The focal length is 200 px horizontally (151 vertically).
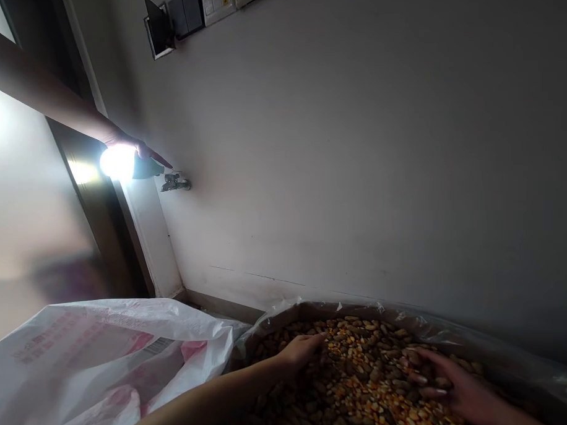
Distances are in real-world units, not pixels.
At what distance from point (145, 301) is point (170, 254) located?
376mm

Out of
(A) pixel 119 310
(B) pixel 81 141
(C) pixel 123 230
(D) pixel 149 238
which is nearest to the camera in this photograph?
(A) pixel 119 310

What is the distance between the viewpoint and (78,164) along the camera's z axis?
46.0 centimetres

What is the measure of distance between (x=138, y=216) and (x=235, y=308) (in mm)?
596

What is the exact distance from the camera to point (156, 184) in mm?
643

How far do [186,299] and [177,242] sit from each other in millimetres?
392

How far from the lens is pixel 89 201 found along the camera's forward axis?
49.8 cm

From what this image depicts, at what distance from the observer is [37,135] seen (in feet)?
1.28

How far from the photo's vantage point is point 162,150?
583 mm

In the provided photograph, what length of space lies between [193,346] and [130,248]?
18.23 inches

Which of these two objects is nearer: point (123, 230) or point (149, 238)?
point (123, 230)

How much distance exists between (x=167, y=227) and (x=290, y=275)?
1.718 ft

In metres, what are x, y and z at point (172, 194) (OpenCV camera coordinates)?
(-0.400, -0.089, 0.638)

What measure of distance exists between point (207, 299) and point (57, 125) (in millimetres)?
929

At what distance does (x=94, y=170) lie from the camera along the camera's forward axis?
1.607ft

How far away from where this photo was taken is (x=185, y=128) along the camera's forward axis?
57.2 centimetres

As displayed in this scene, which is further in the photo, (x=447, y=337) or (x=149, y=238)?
(x=149, y=238)

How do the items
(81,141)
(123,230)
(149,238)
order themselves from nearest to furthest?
1. (81,141)
2. (123,230)
3. (149,238)

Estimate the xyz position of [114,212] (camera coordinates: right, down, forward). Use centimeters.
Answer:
(-56.2, 0.1, 54.9)

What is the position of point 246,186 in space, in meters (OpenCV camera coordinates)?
(-0.115, -0.105, 0.588)

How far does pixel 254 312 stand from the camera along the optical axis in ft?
2.33

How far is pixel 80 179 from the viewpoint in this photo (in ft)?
1.55
